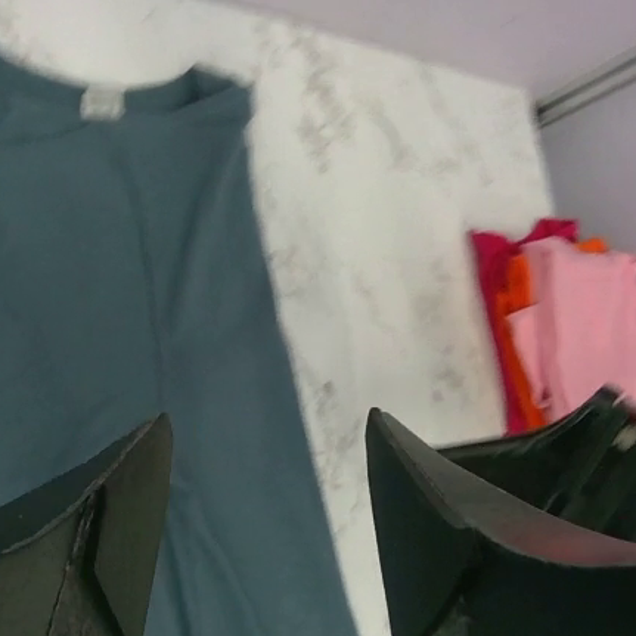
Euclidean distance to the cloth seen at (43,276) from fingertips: 24.8 cm
